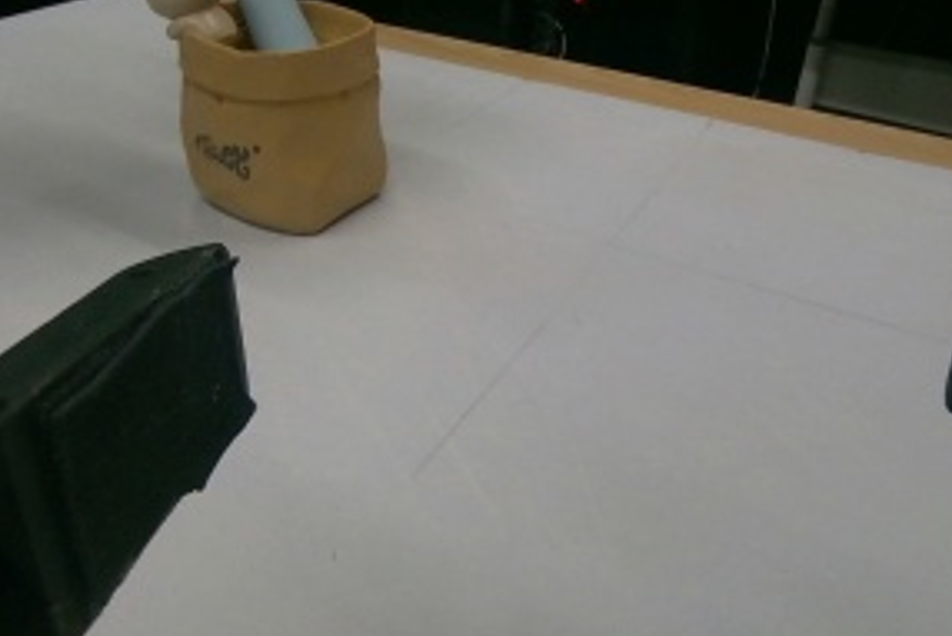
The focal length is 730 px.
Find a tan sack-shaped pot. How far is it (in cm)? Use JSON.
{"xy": [284, 141], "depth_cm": 27.2}
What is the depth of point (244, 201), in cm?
29.0
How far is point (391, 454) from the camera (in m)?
0.201
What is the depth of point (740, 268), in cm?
28.3
